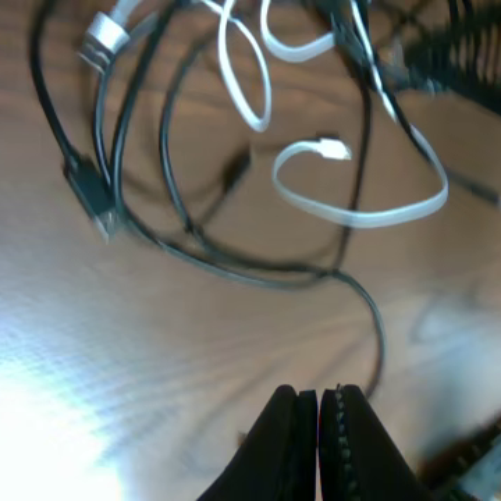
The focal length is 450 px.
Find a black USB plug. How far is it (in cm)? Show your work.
Pixel: (82, 174)
Edges: (74, 161), (115, 231)
Size in pixels = sqrt((115 - 74)^2 + (231 - 161)^2) = 81 px
Actual size: about 4.1 cm
Depth = focal length * actual size / size in pixels = 450 * 4.1 / 81 = 22.8 cm
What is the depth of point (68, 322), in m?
0.242
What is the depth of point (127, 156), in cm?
24.9
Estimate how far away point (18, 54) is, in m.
0.211
